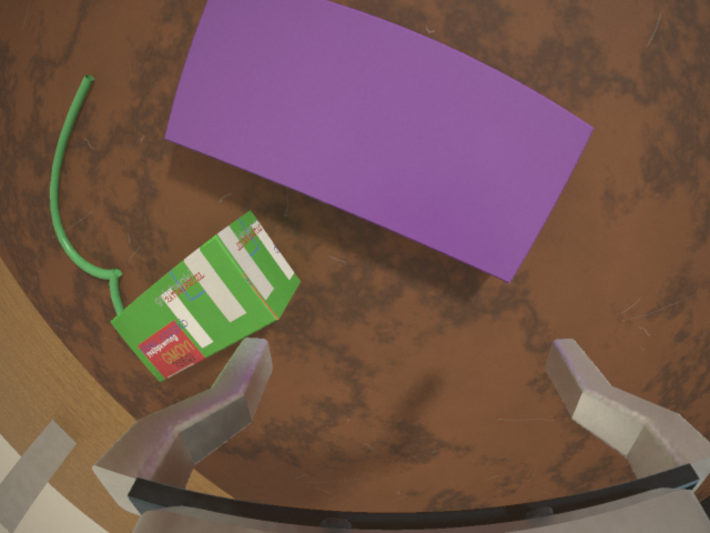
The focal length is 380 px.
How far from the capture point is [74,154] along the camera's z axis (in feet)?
0.544

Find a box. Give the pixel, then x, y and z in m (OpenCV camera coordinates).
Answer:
(377,126), at (0.008, -0.049, 0.125)

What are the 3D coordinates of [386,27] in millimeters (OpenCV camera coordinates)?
(10, -82, 110)

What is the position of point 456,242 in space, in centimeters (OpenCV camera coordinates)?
(3.8, -0.9, 13.8)

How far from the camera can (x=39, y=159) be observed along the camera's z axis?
170 millimetres

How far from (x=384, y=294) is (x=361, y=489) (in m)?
0.165

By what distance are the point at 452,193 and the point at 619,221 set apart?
8.8 centimetres

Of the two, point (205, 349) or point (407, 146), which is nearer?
point (407, 146)

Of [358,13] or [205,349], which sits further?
[205,349]

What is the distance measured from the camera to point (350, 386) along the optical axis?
20.0 cm

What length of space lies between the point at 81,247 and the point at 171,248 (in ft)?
0.244

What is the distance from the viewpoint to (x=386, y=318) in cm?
17.9

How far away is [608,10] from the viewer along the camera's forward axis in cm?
10.6

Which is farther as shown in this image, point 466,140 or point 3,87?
point 3,87

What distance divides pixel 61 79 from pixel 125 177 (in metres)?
0.078

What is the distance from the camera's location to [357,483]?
9.40 inches

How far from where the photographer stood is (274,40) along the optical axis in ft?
0.381

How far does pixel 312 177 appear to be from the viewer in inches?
5.33
